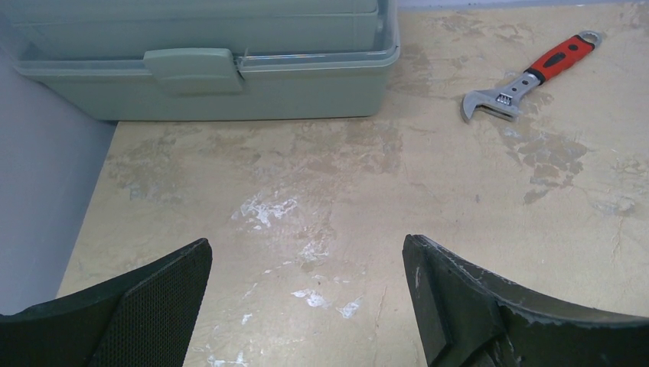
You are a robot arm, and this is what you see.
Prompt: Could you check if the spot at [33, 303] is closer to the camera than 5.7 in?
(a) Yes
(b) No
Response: b

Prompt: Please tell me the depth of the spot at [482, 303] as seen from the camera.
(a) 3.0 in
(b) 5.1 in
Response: a

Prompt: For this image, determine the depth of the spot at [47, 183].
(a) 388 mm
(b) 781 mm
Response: a

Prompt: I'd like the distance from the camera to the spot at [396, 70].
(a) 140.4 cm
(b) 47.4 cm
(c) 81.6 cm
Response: b

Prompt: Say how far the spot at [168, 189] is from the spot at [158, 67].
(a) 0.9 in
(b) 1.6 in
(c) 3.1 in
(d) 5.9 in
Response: d

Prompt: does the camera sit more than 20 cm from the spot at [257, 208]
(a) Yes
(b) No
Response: a

